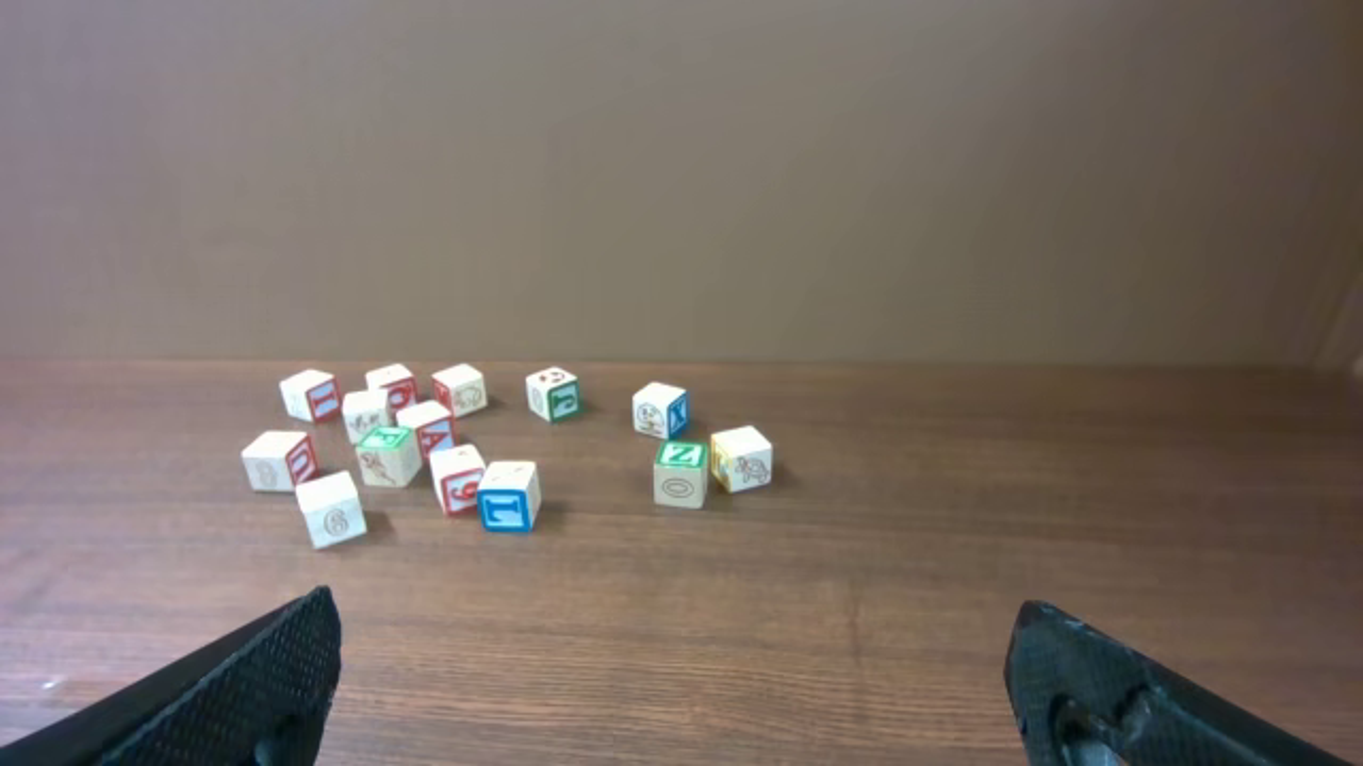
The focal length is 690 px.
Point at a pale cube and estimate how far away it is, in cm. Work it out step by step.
Position in the image: (329, 498)
Opposite edges: (321, 479), (342, 542)
Size in pixels = √((342 − 321)² + (542 − 479)²) = 66 px
Physical size ≈ 3.9 cm
Depth = focal length × physical size ÷ size in pixels = 690 × 3.9 ÷ 66 = 40.8 cm
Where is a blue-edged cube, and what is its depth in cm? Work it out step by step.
Position in the image: (507, 488)
Opposite edges: (508, 462), (508, 530)
Size in pixels = 530 − 462 = 68 px
Physical size ≈ 4.1 cm
Depth = focal length × physical size ÷ size in pixels = 690 × 4.1 ÷ 68 = 41.6 cm
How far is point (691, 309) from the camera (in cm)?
62.3
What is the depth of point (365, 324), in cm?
65.0
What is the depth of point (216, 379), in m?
0.626
